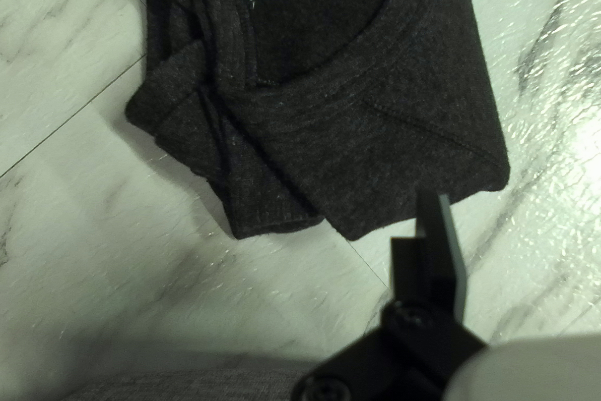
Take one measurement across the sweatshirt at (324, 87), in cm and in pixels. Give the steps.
Real size ≈ 18.9 cm
Edges: (139, 87), (490, 87)
Apparent size = 490 − 139 = 351 px
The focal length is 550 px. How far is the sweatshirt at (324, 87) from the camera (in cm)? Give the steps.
Distance from the camera = focal length × real size ÷ apparent size = 550 × 18.9 ÷ 351 = 29.6 cm
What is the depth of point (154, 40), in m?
0.33
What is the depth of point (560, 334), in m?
0.35
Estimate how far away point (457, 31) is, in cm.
29.9
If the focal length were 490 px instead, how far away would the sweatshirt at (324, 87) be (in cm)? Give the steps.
Distance from the camera = focal length × real size ÷ apparent size = 490 × 18.9 ÷ 351 = 26.4 cm
